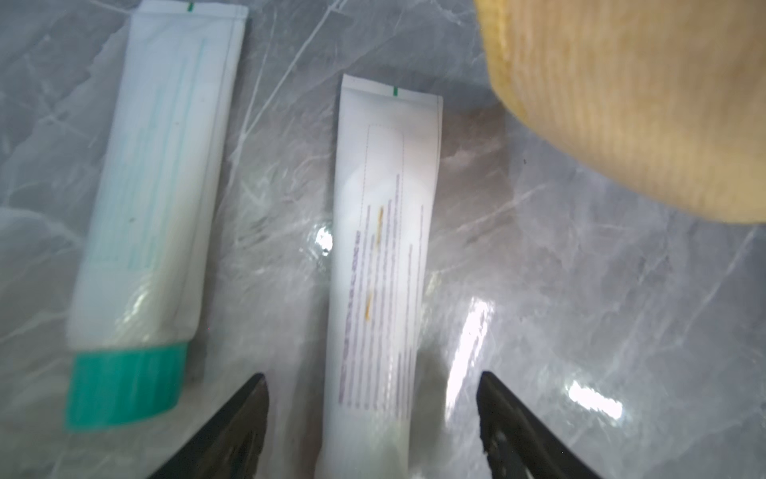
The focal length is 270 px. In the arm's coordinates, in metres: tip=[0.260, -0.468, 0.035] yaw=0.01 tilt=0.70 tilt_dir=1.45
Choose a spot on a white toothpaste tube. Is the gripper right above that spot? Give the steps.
White toothpaste tube: at (389, 120)
Spot straight below the gripper: (375, 386)
Error right in the picture ≈ 0.006 m
Error up in the picture ≈ 0.101 m
Picture right, in the arm's axes = (cos(yaw), sin(yaw)) = (cos(0.01), sin(0.01)) = (1.000, 0.010)
Picture up, in the arm's axes = (-sin(yaw), cos(yaw)) = (-0.010, 1.000)
Move = error right · picture right + error up · picture up = 0.006 · (1.000, 0.010) + 0.101 · (-0.010, 1.000) = (0.005, 0.101) m
Goal = tip + move = (0.260, -0.468) + (0.005, 0.101) = (0.265, -0.367) m
Length of the move = √(0.005² + 0.101²) = 0.101 m
Lined up (within 0.02 m)? 0.101 ≥ 0.02, so no
